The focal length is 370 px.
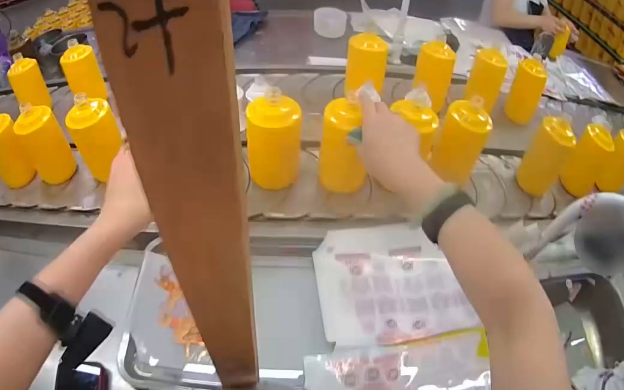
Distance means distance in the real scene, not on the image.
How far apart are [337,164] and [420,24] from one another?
1.033m

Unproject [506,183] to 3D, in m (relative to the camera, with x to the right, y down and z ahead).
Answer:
(0.444, -0.022, 0.747)

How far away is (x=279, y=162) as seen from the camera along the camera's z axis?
628 millimetres

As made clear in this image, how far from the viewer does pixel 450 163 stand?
65.2cm

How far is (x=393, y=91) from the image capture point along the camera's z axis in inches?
36.78

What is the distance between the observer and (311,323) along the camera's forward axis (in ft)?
1.647

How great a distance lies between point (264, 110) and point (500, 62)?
2.014 feet

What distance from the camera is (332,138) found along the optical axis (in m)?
0.602

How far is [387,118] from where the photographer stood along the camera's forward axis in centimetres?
50.4

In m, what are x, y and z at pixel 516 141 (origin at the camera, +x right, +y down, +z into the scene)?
(0.688, -0.165, 1.075)

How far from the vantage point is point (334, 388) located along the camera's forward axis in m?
0.444

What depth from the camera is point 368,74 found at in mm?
768

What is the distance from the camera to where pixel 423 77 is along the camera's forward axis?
0.780 metres

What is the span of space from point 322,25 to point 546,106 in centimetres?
80.2

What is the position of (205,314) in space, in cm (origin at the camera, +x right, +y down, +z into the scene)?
(-6.5, 7.7, 21.8)
